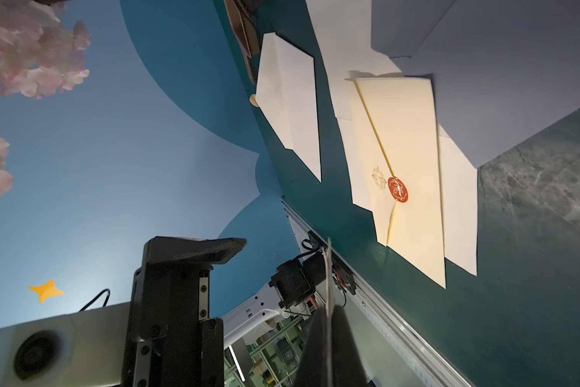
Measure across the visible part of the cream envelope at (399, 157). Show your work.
True span: about 21.1 cm
Opposite edges: (387, 77), (416, 267)
Span in the image = sqrt((416 - 387)^2 + (267 - 77)^2) = 192 px
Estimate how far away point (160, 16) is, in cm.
59.6
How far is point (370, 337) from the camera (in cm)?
61.6
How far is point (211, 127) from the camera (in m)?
0.714
